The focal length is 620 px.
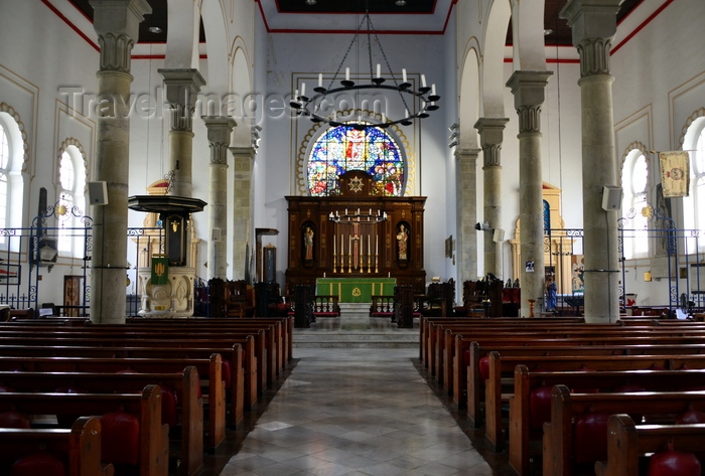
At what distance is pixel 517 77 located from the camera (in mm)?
12250

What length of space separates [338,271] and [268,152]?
16.7ft

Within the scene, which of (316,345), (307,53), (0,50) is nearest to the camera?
(316,345)

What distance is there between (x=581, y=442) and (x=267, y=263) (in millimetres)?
18590

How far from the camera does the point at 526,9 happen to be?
39.6 feet

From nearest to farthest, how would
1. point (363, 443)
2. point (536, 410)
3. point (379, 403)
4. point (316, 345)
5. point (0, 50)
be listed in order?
point (536, 410) < point (363, 443) < point (379, 403) < point (316, 345) < point (0, 50)

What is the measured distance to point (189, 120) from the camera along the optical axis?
41.1 ft

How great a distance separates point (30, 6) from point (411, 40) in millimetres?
12883

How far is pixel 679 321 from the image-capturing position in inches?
338

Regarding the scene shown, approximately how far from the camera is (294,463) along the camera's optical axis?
14.1 feet

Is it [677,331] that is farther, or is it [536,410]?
[677,331]

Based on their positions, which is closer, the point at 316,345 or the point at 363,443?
the point at 363,443

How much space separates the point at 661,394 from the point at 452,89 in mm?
18481

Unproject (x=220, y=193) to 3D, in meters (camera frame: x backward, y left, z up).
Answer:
(-16.05, 3.45, 1.15)

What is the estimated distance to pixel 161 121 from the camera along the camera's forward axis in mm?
21734

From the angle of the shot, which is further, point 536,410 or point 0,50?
point 0,50

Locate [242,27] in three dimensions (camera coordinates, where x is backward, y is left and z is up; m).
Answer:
(-17.55, 3.14, 5.99)

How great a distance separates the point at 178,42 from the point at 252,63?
23.3ft

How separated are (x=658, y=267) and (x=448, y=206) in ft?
24.0

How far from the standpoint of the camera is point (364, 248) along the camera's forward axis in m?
22.1

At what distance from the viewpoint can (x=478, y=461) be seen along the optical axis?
4.41m

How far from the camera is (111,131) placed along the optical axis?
8609mm

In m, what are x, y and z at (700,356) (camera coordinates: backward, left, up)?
(-4.54, -2.56, -0.88)
